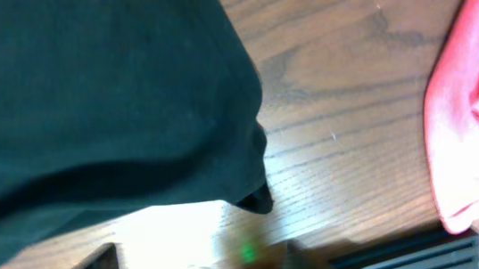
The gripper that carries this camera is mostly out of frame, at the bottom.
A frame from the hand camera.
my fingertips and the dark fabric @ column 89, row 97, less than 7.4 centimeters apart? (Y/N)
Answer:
N
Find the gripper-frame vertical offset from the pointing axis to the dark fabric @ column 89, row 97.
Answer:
up by 2.6 centimeters
